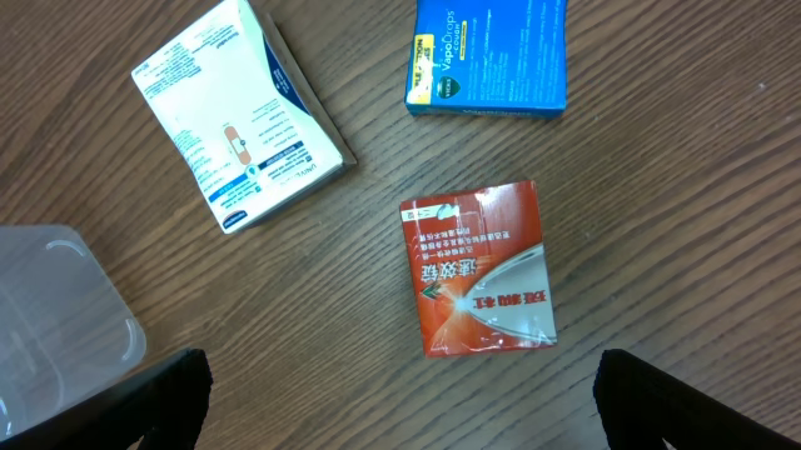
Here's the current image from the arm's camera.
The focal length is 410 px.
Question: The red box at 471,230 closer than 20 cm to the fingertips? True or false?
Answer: True

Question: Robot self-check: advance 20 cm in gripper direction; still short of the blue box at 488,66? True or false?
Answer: False

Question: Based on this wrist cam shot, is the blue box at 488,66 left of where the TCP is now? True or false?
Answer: False

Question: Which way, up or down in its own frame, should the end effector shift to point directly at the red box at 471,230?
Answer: Down

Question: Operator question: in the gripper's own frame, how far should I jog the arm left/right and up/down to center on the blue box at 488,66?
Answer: 4.5 cm to the right, then 5.8 cm up

